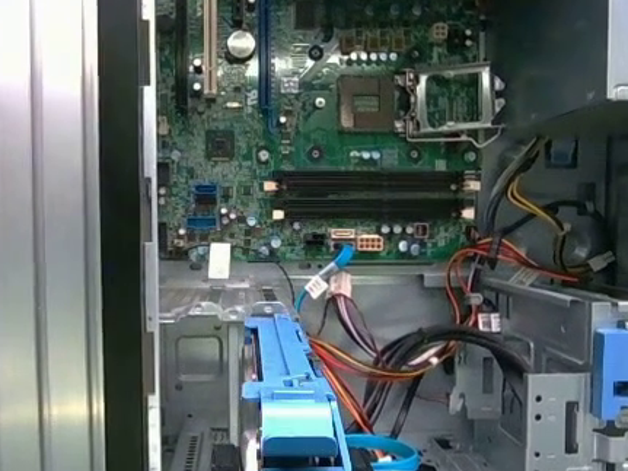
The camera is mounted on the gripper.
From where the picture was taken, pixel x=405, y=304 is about 0.46 m away.
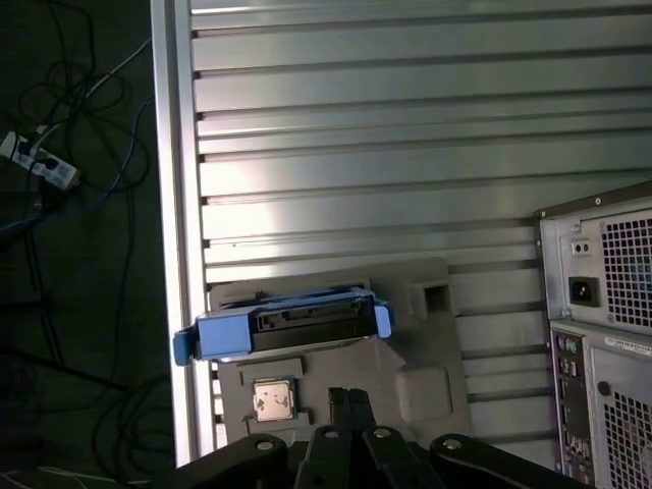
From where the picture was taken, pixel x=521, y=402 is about 0.37 m away.
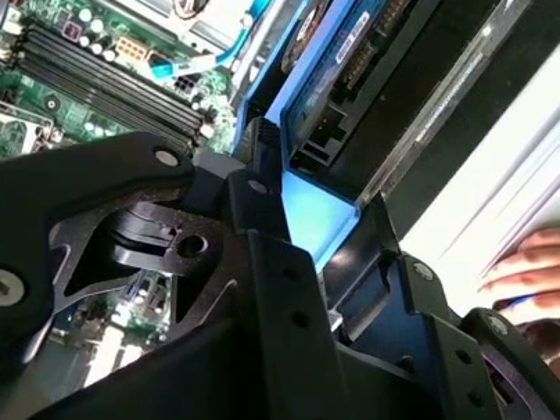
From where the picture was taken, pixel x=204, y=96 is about 0.38 m away.
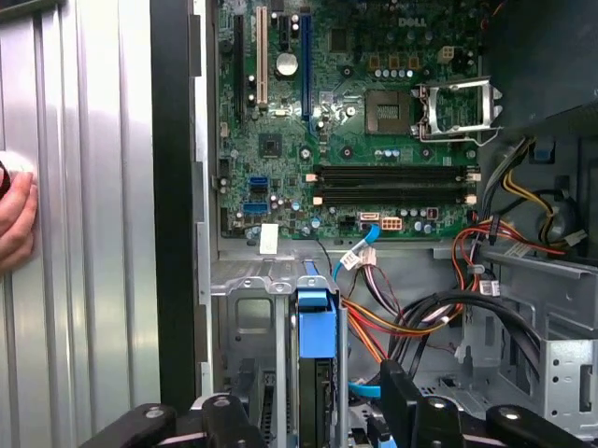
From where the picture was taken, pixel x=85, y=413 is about 0.37 m away.
